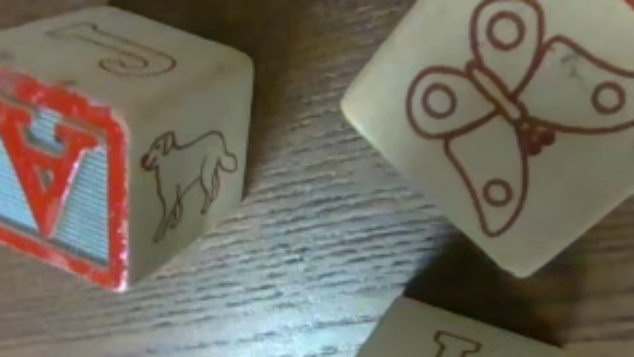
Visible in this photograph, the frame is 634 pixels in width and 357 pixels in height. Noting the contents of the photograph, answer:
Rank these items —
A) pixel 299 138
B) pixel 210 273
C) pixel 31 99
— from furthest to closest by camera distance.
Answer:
pixel 210 273 > pixel 299 138 > pixel 31 99

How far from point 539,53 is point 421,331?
61mm

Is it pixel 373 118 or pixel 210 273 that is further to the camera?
pixel 210 273

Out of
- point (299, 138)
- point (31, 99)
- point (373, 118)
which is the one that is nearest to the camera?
point (373, 118)

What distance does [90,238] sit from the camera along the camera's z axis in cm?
10.7

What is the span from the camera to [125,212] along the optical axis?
0.102m

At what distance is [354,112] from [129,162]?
1.34 inches

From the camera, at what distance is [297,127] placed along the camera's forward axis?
0.121 m

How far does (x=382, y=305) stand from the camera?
128 mm

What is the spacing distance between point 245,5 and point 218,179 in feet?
0.093

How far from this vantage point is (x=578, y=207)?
7.1 centimetres

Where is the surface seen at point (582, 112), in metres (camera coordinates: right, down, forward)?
(0.026, -0.007, 0.066)

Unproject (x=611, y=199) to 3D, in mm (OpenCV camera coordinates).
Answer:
(30, 2, 69)

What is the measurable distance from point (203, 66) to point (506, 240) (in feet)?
0.185

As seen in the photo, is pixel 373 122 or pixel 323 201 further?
pixel 323 201

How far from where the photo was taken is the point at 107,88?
0.100 metres

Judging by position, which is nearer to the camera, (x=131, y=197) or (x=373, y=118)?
(x=373, y=118)

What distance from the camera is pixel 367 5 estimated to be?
10.7 cm

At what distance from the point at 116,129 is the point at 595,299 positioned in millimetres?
75

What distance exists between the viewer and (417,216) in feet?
0.383

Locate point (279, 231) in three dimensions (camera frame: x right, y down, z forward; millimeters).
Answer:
(-6, 10, 132)

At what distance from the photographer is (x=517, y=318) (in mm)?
115
